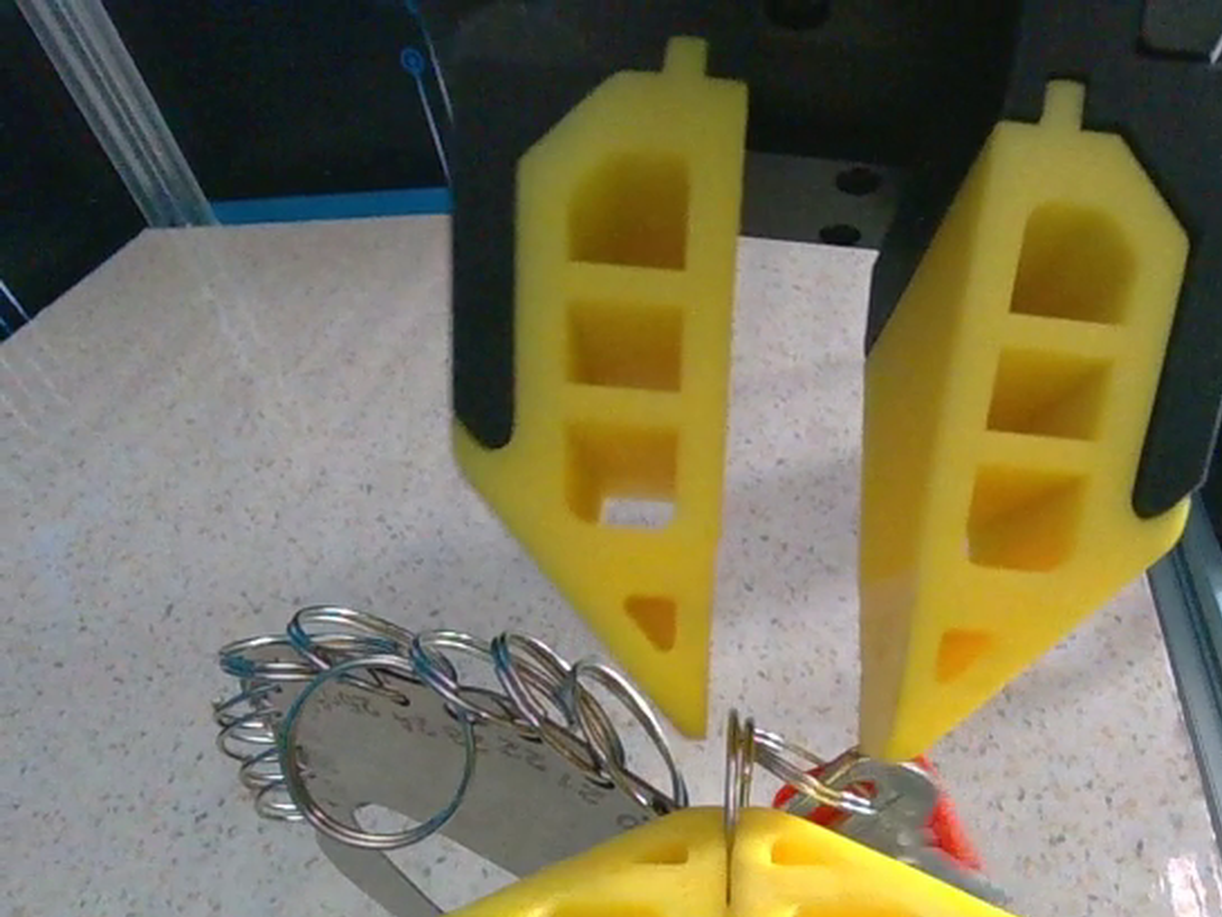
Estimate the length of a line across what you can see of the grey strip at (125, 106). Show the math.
Real size ≈ 5.3 cm
Endpoints: (90, 127), (150, 92)
Size in pixels = sqrt((150 - 90)^2 + (127 - 92)^2) = 69 px
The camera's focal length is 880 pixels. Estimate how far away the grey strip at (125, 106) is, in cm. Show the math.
Distance = focal length * real size / size in pixels = 880 * 5.3 / 69 = 67.6 cm
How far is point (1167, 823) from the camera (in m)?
0.270
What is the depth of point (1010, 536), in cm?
9.0
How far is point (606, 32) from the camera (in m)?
0.075
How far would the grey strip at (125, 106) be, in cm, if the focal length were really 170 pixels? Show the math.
Distance = focal length * real size / size in pixels = 170 * 5.3 / 69 = 13.1 cm
